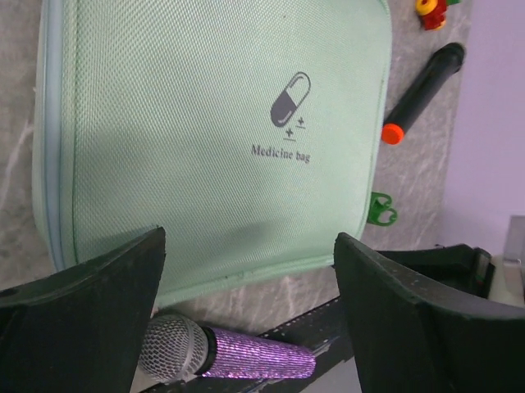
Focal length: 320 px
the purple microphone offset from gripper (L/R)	left by 5.6 centimeters
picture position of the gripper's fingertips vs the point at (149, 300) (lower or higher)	higher
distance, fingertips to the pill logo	10.4 centimeters
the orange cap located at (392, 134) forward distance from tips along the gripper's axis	28.5 centimeters
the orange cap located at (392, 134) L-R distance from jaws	right by 19.1 centimeters
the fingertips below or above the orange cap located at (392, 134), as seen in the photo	below
